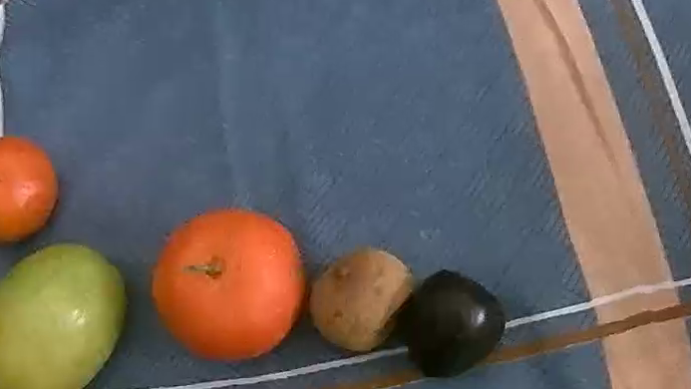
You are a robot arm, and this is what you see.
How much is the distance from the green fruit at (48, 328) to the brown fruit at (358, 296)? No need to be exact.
8 cm.
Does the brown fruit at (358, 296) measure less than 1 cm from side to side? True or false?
False.
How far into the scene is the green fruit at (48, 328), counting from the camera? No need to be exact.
15 cm.
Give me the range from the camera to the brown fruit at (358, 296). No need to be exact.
15 cm.
